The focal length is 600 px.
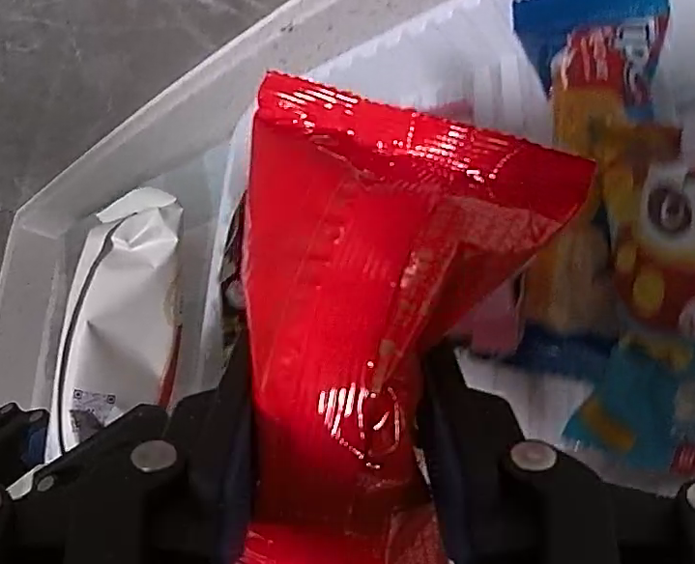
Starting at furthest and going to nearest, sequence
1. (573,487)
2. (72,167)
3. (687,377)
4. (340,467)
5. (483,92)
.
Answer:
(72,167), (483,92), (687,377), (340,467), (573,487)

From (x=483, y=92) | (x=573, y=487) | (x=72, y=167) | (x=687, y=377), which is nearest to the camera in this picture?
(x=573, y=487)

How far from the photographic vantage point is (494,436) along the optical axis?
9.0 cm

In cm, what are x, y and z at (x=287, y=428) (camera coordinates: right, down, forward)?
(-1.0, 2.5, 9.8)

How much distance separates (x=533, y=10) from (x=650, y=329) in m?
0.120

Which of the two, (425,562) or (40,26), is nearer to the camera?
(425,562)

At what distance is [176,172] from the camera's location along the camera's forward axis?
40.6cm

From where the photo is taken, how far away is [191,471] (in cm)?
8.2

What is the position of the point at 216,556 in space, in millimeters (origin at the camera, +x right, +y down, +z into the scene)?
(-17, 37, 72)

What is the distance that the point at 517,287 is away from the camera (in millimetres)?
177

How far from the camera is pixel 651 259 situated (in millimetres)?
128

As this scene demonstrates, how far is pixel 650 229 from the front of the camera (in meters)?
0.130

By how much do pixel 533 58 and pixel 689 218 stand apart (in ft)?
0.295

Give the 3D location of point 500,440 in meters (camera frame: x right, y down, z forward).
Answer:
(0.024, 0.025, 0.089)

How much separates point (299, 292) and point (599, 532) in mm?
61

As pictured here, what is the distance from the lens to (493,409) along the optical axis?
0.096 meters

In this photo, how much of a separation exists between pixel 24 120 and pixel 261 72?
21.9cm

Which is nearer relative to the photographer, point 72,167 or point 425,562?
point 425,562

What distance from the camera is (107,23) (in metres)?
0.281

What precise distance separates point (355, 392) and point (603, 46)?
0.443 feet

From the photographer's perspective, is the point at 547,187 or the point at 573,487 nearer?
the point at 573,487

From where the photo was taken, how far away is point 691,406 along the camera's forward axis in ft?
0.425

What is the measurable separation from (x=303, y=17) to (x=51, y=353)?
0.445 meters
